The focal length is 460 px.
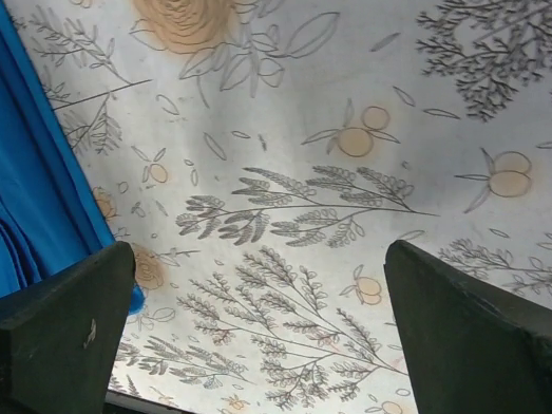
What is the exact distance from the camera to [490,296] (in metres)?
0.097

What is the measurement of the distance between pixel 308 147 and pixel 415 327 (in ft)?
0.226

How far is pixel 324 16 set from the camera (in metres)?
0.134

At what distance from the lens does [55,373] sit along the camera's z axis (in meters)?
0.093

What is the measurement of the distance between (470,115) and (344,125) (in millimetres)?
38

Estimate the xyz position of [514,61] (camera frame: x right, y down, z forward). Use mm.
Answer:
(63, -38, 120)

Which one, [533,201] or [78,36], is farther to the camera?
[78,36]

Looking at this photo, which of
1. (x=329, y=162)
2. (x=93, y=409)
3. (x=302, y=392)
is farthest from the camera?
(x=302, y=392)

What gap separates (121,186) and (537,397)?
0.184 metres

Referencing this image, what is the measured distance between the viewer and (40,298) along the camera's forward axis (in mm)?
93

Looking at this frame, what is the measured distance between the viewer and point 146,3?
15.7 cm

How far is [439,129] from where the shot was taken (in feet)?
0.451

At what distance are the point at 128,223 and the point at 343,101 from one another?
129 mm

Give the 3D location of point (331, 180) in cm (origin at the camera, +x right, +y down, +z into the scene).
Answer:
(2.0, -1.0, 16.2)

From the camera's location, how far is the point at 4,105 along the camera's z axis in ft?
0.665

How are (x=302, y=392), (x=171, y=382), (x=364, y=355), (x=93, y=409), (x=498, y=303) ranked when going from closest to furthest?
(x=498, y=303) < (x=93, y=409) < (x=364, y=355) < (x=302, y=392) < (x=171, y=382)

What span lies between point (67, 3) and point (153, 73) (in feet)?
0.145

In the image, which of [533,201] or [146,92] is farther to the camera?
[146,92]

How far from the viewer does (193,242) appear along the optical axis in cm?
20.9

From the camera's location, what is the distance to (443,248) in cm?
15.7

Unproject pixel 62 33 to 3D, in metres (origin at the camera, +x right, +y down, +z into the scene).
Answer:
(-0.086, -0.070, 0.179)

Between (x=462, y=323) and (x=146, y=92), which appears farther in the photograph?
(x=146, y=92)

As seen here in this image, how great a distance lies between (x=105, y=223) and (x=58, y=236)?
2.9 cm
